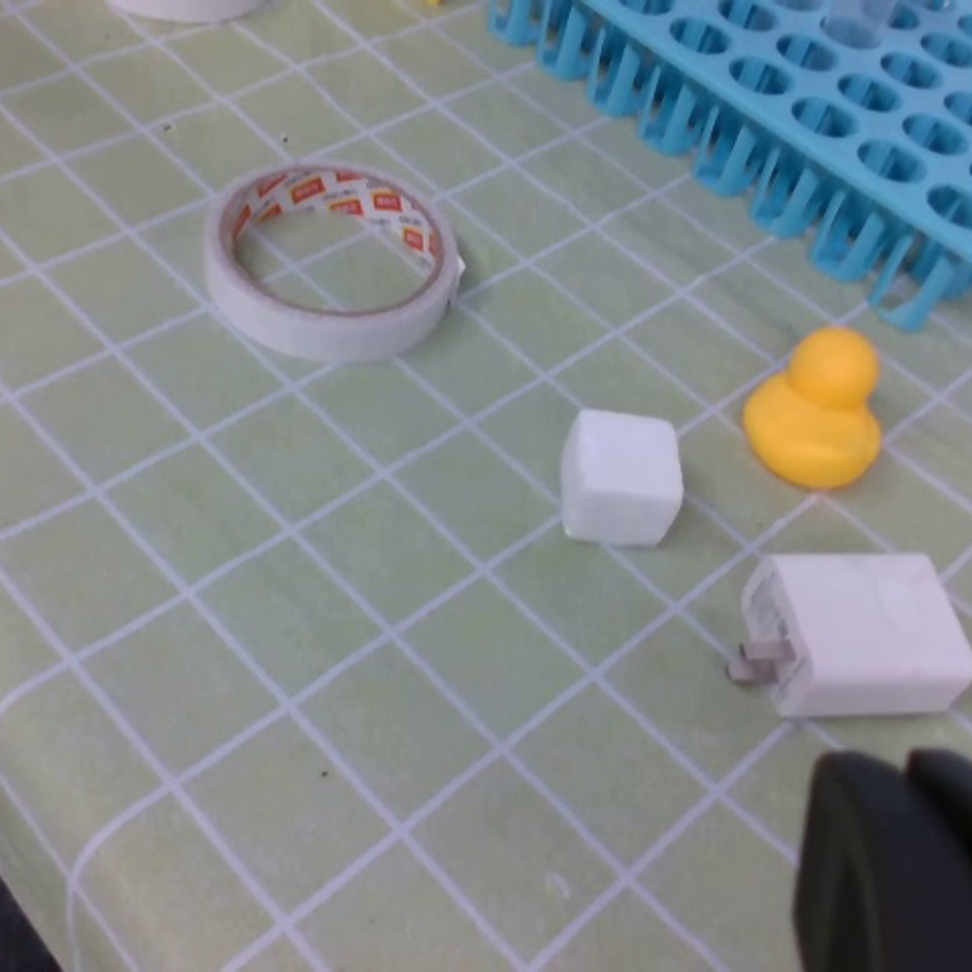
Q: To push the white charger off the farther of the photo's left and right edges, which side of it do I poke, right or left?
A: Right
Q: Does moving the white charger leftward, as the camera sees it, eat into the gap between it and the white cube at (624,476)?
A: Yes
Q: If the photo were cut along a vertical line running between the rubber duck and the white cube at (624,476), which piece would hold the rubber duck, the left or right one?
A: Right
Q: Imagine arms parked at each side of the frame. Which arm, left or right, would need to stretch less to reach the rubber duck?
A: Right
